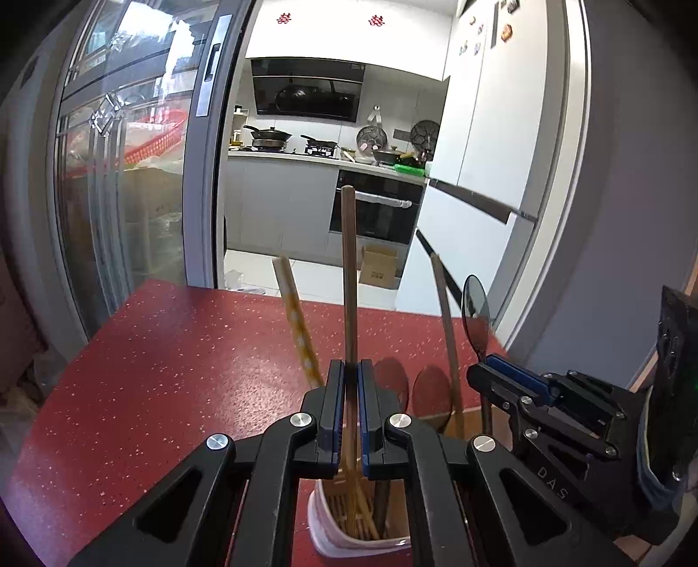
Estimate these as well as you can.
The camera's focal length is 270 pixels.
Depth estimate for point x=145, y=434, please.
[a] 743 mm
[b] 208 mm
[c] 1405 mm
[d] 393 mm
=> b
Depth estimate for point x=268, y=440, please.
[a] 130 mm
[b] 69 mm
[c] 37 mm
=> b
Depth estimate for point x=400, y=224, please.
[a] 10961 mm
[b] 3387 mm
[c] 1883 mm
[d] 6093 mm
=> c
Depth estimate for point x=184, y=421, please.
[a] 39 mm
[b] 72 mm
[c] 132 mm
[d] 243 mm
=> d
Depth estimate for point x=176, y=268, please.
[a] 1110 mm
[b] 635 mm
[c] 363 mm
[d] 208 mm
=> b
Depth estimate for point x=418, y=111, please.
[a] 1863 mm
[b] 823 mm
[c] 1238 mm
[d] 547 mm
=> a
